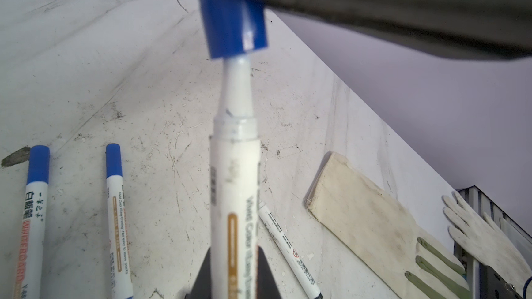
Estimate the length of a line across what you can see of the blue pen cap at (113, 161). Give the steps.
Real size ≈ 3.2 cm
Edges: (112, 143), (114, 174)
Apparent size = sqrt((114 - 112)^2 + (174 - 143)^2) = 31 px
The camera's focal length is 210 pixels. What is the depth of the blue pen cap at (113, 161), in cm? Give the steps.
Depth = focal length * real size / apparent size = 210 * 3.2 / 31 = 21.7 cm
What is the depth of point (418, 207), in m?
0.368
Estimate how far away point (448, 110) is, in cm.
45.4
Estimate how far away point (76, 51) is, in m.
0.268
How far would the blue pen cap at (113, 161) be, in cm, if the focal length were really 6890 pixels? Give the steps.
Depth = focal length * real size / apparent size = 6890 * 3.2 / 31 = 711.2 cm
